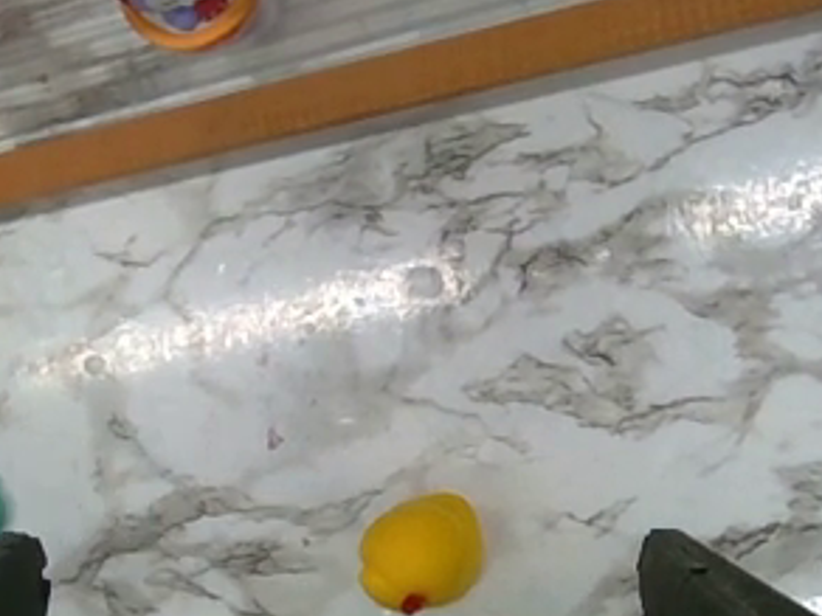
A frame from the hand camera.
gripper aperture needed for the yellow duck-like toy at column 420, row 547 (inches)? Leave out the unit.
1.8
